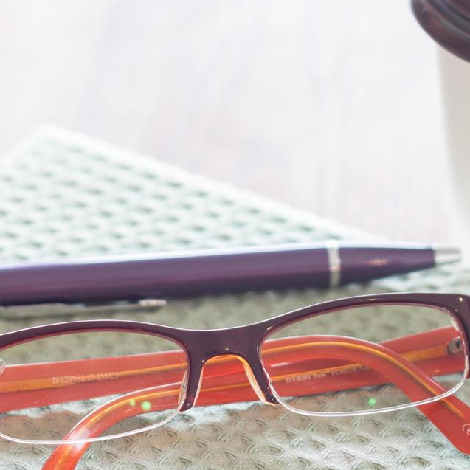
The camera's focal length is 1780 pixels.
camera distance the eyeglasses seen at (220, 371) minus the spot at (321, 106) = -6.1 inches
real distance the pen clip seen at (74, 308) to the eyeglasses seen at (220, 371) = 1.9 inches
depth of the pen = 18.6 inches
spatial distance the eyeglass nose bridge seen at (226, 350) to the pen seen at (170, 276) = 1.6 inches
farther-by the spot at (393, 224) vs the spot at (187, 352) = 4.5 inches
